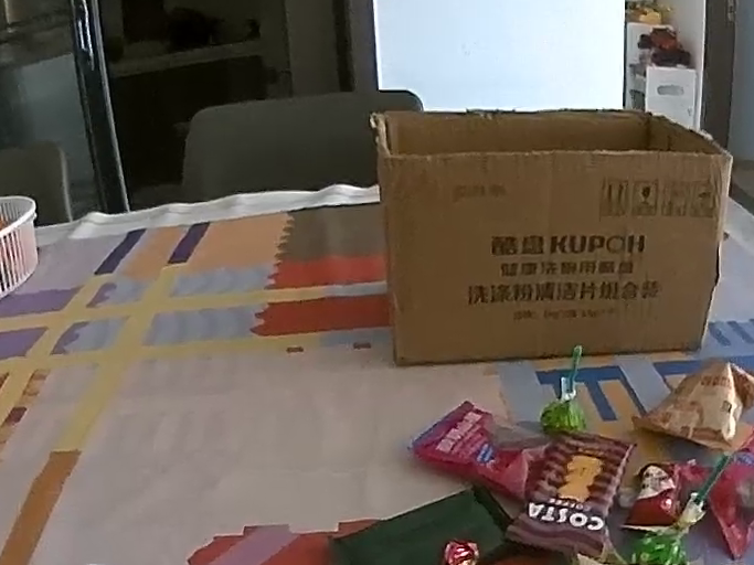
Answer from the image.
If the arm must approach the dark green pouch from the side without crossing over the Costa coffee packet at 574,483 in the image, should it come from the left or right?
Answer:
left
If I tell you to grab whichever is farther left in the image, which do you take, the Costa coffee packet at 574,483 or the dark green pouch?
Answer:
the dark green pouch
